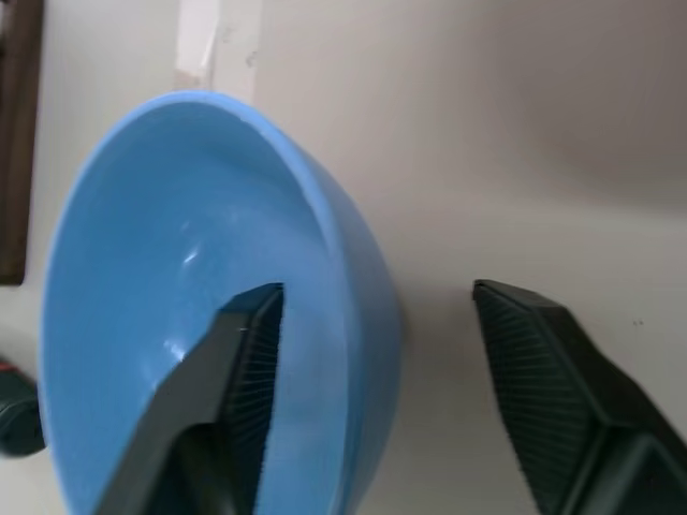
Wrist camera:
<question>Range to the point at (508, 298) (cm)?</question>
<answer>About 8.6 centimetres from the camera.</answer>
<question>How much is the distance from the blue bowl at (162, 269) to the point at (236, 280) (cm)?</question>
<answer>Close to 3.1 centimetres.</answer>
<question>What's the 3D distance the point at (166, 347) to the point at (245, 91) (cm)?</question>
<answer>I'd say 10.8 centimetres.</answer>
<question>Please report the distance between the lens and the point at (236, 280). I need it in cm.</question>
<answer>Its depth is about 16.1 centimetres.</answer>
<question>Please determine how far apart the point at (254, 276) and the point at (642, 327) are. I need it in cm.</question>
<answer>Looks like 11.8 centimetres.</answer>
